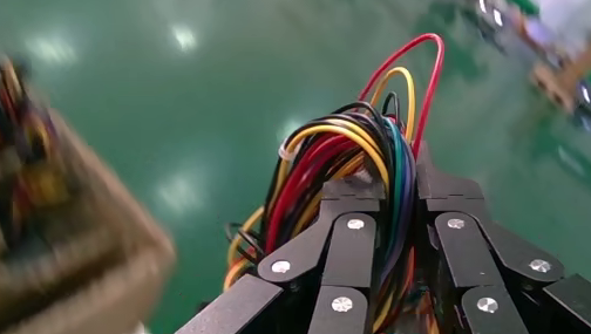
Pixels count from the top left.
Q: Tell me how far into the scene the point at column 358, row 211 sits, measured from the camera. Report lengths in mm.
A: About 122 mm.
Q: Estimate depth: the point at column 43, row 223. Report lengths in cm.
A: About 47.9 cm.
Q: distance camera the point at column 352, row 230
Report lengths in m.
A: About 0.113 m.
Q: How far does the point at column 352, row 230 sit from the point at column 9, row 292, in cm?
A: About 35.3 cm.
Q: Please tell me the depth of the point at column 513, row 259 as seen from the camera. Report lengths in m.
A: About 0.098 m.
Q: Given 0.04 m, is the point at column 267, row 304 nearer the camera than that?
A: No.
